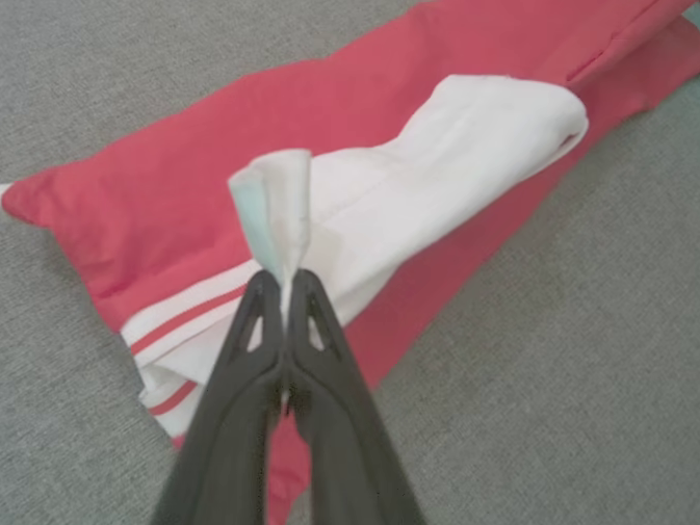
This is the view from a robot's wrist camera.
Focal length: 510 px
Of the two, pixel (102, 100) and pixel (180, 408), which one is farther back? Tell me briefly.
That would be pixel (102, 100).
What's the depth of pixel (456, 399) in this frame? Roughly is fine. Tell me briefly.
I'd say 209 mm.
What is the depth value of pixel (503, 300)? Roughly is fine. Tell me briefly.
233 mm.
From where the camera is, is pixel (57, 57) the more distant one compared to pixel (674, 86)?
Nope.
